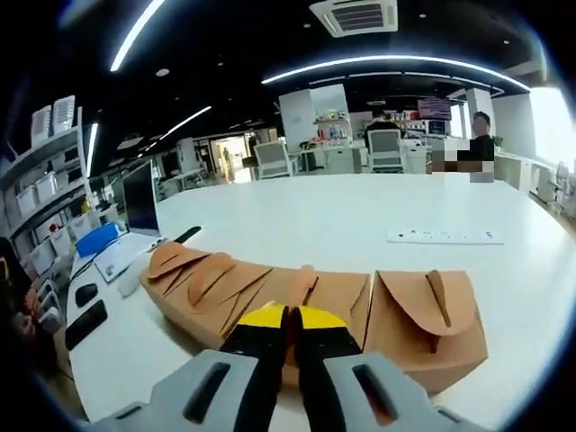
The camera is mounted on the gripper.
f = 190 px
What's the camera depth reading for point [218, 249]? [centimetres] Answer in JSON. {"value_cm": 41}
How far into the scene is point [188, 256], counting from the camera? [centimetres] Answer in JSON. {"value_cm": 20}
Relative to the camera, is point [316, 112] farther off than point [265, 209]? Answer in JSON. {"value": true}
Find the depth of point [344, 80]. [centimetres] Answer in JSON. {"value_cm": 390}
In this picture, how far from the camera is point [245, 278]? [centimetres] Answer in JSON. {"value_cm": 16}
In three-dimensional space, how far apart are point [218, 249] and point [344, 80]? [centimetres] Answer in JSON. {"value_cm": 530}
Give me the range from the camera to point [346, 118]. [centimetres] Answer in JSON. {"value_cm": 318}
